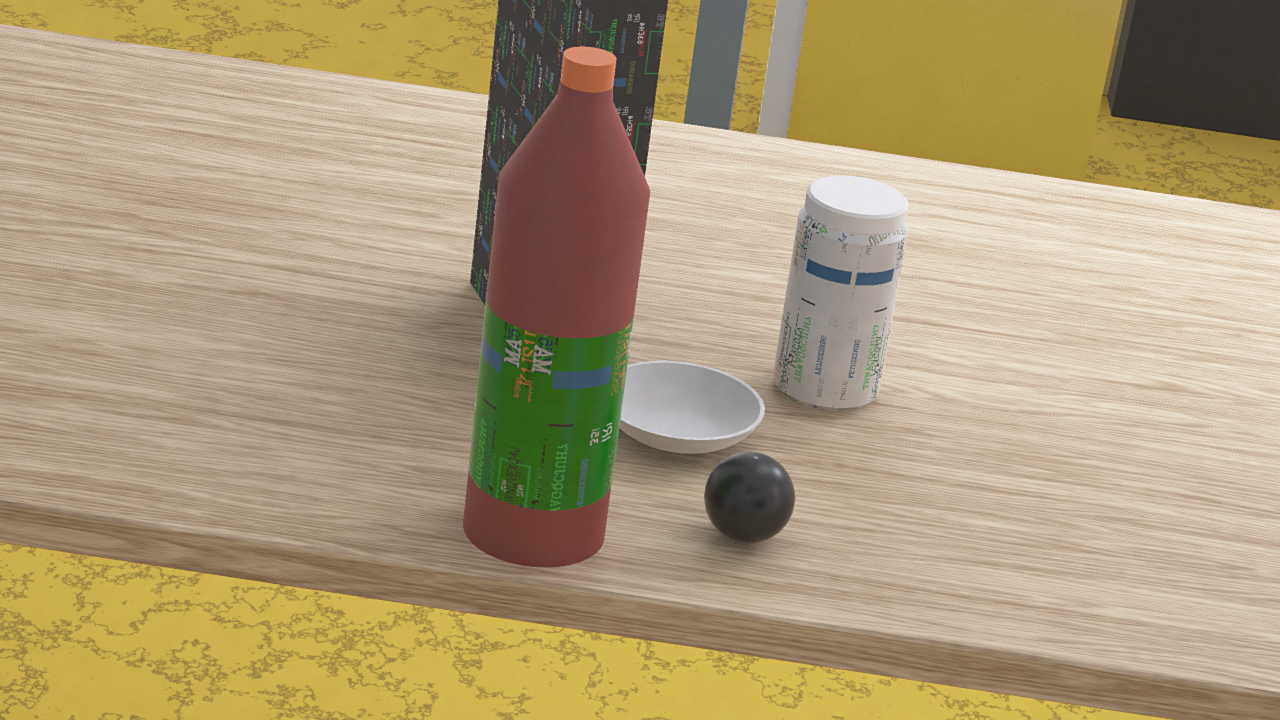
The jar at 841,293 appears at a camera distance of 5.7 ft.
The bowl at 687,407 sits 5.8 ft from the camera.
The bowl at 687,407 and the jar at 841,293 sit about 0.4 ft from each other.
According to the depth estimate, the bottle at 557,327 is 4.9 ft from the camera.
